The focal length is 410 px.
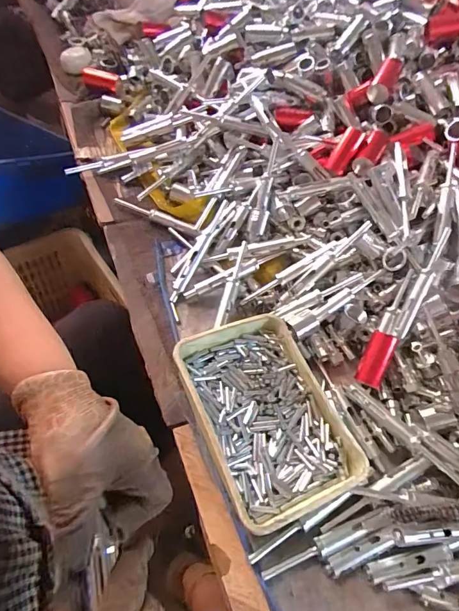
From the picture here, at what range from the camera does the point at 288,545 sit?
373 millimetres

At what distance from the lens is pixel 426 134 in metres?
0.57

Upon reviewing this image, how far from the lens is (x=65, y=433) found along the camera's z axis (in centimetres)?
27.4

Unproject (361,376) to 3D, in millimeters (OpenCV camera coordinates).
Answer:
(151, 81, 462)

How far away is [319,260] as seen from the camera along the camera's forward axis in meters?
0.51

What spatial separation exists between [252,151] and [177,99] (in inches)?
6.25

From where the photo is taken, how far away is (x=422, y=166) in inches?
21.40

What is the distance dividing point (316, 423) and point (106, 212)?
404 mm

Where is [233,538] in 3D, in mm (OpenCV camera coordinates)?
(4, 217, 374)

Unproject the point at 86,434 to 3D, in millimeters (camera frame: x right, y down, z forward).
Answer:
(-98, 89, 278)

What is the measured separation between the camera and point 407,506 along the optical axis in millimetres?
386

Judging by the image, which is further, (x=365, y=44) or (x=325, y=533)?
(x=365, y=44)

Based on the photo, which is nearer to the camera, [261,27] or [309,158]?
[309,158]

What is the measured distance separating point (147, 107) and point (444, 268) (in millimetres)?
545

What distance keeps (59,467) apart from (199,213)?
15.59 inches

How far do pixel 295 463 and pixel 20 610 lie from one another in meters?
0.26

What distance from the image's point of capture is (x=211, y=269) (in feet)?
1.77

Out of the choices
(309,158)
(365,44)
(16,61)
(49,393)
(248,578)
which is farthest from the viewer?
(16,61)

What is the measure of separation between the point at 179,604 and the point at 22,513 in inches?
22.49

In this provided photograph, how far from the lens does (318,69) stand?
2.029 feet

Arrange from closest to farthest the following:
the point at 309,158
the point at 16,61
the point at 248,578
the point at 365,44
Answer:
the point at 248,578
the point at 309,158
the point at 365,44
the point at 16,61

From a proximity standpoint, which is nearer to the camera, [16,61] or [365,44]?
[365,44]

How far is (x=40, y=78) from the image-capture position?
1.25 meters
